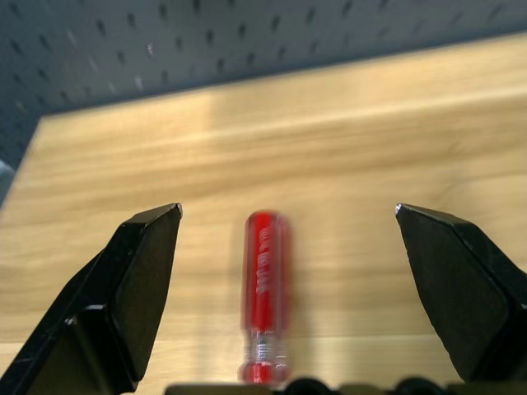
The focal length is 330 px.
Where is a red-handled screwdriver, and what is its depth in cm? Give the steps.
Position in the image: (265, 292)
Edges: (243, 298), (288, 300)
Span in pixels = √((288 - 243)² + (300 - 298)²) = 45 px
True span ≈ 2.2 cm
Depth = focal length · true span / span in pixels = 330 · 2.2 / 45 = 16.1 cm
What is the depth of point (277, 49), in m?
0.244
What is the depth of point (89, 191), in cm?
23.9
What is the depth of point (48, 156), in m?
0.274
